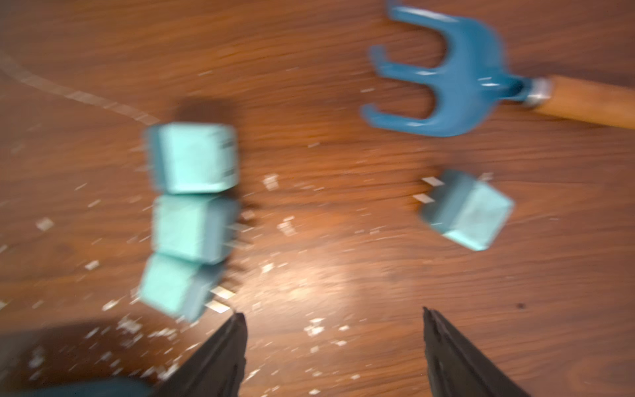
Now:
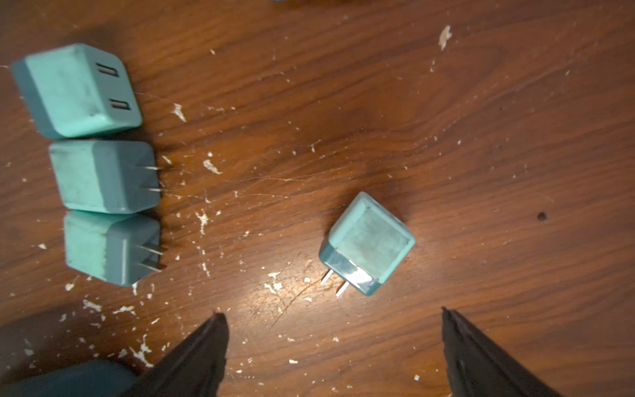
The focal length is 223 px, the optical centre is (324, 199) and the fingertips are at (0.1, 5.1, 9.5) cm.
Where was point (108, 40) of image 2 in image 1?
[221, 113]
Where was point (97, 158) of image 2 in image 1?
[203, 216]
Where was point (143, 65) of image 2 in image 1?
[247, 139]
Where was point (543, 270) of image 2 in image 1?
[514, 342]
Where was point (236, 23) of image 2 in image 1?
[337, 130]
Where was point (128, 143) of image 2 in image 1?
[229, 205]
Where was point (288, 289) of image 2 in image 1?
[324, 334]
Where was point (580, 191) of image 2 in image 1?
[547, 293]
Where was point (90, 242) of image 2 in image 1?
[171, 283]
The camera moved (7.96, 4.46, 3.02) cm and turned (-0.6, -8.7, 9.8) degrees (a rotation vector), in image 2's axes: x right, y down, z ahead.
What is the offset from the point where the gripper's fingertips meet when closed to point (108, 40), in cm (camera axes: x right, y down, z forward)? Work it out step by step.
Same point in image 1: (221, 113)
Lens distortion: small
Without the rotation = (221, 113) rotated by (0.6, 8.7, -9.8) degrees = (247, 131)
Disparity in x = 247 - 108 = 139 px
Pixels from centre = 247 - 324 = -77 px
Depth = (focal length · move right - pixels from centre · move ahead) / disparity = (223 · 7.96 - (-77) · 3.02) / 139 = (1775.08 - (-232.54)) / 139 = 2007.62 / 139 = 14.4 cm
Right of the camera ≈ -14.0 cm
Down from the camera ≈ -9.6 cm
From the fingertips = (right, down, depth) - fingertips = (-14.0, -9.6, 14.4) - (0.1, 5.1, 9.5) = (-14.1, -14.7, 4.9) cm
Between the fingers? no
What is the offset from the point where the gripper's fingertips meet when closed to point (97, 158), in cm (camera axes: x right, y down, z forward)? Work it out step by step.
Same point in image 1: (203, 216)
Lens distortion: small
Without the rotation = (203, 216) rotated by (0.6, 8.7, -9.8) degrees = (248, 229)
Disparity in x = 248 - 97 = 151 px
Pixels from centre = 248 - 324 = -76 px
Depth = (focal length · move right - pixels from centre · move ahead) / disparity = (223 · 7.96 - (-76) · 3.02) / 151 = (1775.08 - (-229.52)) / 151 = 2004.6 / 151 = 13.3 cm
Right of the camera ≈ -13.6 cm
Down from the camera ≈ -2.3 cm
From the fingertips = (right, down, depth) - fingertips = (-13.6, -2.3, 13.3) - (0.1, 5.1, 9.5) = (-13.7, -7.4, 3.8) cm
Between the fingers? no
